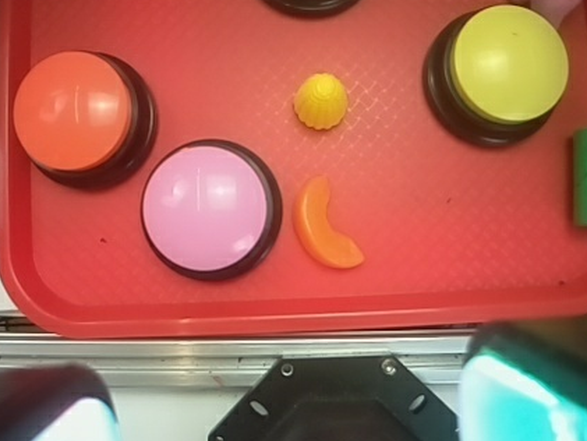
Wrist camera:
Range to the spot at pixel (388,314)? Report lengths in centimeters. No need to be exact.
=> 28 cm
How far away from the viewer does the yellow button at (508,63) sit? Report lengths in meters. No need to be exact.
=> 0.26 m
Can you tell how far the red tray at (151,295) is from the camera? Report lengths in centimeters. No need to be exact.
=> 29 cm
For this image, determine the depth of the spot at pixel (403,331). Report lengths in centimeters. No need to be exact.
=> 29 cm
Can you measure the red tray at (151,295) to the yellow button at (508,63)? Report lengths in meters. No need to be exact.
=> 0.26 m
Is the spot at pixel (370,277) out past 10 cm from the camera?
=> yes
